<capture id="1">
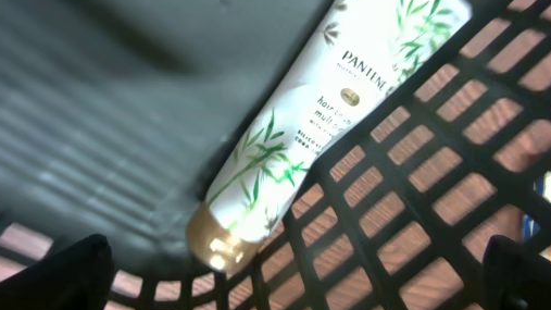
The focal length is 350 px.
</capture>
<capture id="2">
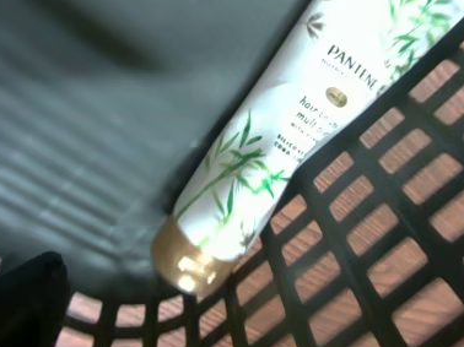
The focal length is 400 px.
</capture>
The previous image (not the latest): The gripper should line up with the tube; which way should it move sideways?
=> right
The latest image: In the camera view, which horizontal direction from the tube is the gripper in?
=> left
